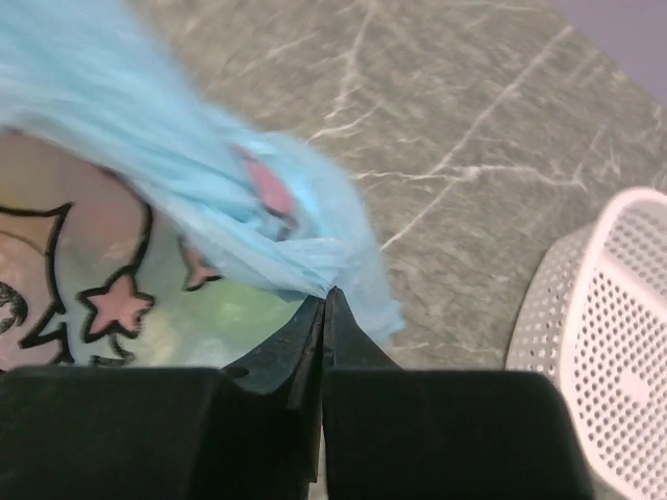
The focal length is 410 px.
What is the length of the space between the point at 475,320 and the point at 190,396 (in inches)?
13.72

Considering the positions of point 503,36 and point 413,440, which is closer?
point 413,440

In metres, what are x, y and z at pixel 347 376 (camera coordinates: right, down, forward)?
(0.000, 0.011, 0.034)

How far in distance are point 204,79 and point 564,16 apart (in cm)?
44.1

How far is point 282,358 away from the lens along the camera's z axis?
0.084m

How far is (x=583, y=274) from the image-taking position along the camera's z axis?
0.290m

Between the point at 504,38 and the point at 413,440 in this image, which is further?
the point at 504,38

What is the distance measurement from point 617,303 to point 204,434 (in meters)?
0.478

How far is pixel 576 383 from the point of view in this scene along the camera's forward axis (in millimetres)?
373

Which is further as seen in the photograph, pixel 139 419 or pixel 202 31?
pixel 202 31

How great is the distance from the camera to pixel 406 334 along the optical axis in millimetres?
327

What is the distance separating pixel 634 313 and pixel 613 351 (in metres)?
0.057

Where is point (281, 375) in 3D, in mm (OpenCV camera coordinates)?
(-11, 23, 73)

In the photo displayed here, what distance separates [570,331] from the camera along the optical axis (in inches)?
10.76

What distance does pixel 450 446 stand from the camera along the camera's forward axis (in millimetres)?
30

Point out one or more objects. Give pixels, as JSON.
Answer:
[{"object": "fruit", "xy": [235, 318]}]

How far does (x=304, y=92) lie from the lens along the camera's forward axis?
1.121 ft

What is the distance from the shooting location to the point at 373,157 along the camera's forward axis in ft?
1.154
